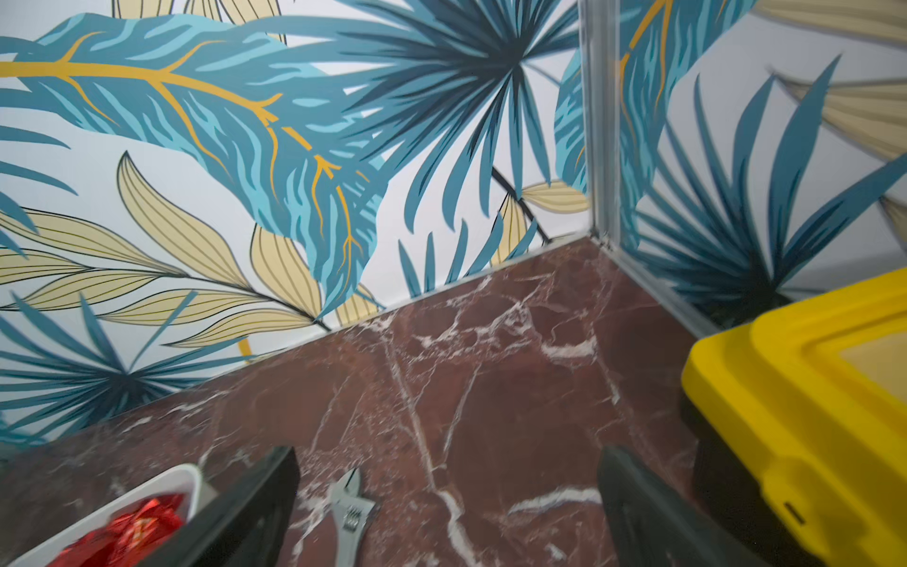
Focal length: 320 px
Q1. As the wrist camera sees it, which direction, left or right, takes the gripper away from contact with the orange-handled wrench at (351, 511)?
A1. Right

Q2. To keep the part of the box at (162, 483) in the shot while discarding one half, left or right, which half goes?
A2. Right

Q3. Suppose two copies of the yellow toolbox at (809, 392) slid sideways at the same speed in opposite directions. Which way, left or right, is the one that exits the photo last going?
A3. Left

